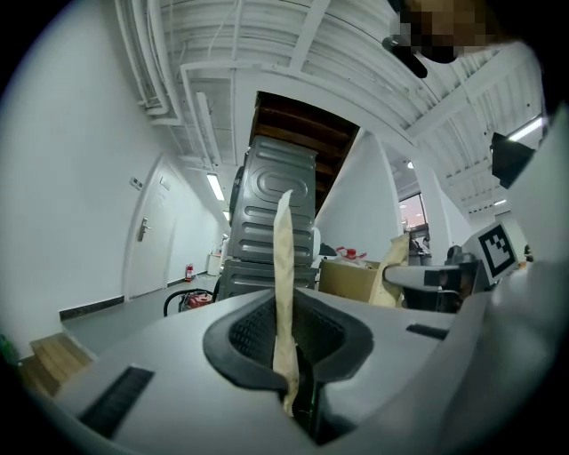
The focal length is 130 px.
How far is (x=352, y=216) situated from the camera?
1.57m

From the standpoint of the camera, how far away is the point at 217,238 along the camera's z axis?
13.561 ft

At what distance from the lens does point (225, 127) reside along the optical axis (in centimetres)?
160.5

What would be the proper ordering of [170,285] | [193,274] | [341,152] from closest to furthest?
[341,152] < [170,285] < [193,274]

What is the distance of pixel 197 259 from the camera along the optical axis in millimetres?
3421

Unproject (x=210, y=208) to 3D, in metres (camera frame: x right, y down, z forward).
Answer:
(-2.276, -0.538, 3.860)

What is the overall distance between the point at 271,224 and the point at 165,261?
2480 mm

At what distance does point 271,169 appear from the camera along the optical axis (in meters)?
0.79

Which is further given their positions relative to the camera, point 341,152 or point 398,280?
point 341,152

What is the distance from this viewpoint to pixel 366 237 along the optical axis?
129.4 cm

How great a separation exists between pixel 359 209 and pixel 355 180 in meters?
0.42

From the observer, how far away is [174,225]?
7.068ft

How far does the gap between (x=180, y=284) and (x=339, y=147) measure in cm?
386.2

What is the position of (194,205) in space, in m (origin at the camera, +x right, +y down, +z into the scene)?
(-2.143, -0.480, 2.865)

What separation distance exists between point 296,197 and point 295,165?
0.24 meters

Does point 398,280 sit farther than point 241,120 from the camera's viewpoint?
No

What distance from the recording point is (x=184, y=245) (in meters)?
2.62
